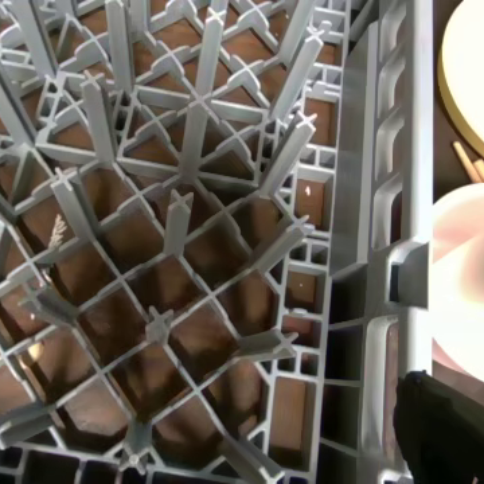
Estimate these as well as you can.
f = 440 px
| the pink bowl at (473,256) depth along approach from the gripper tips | 129 mm |
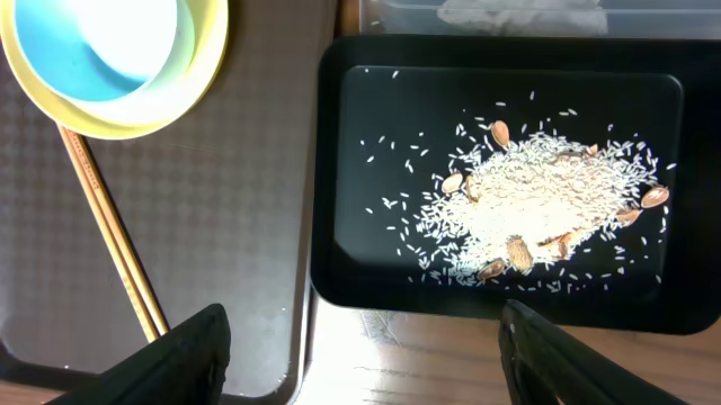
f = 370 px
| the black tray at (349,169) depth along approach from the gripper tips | 199 mm |
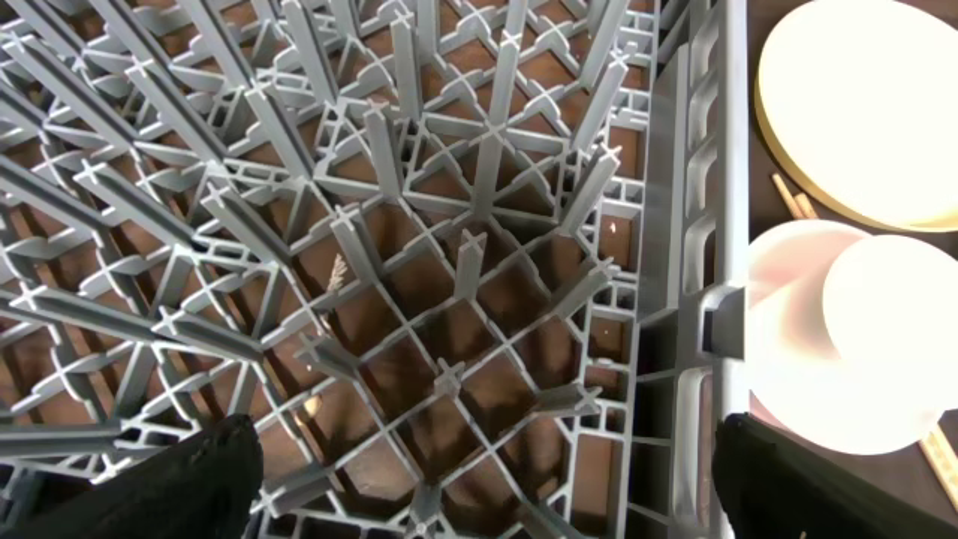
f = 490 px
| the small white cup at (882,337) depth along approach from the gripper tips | 98 mm |
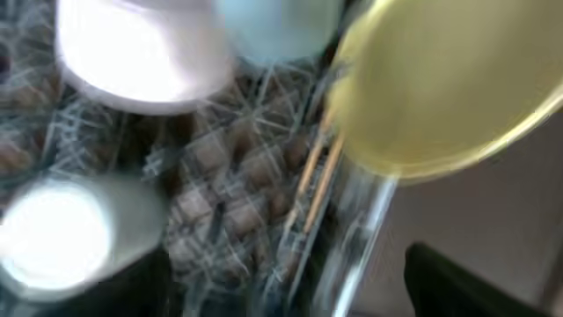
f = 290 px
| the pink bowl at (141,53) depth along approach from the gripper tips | 101 mm |
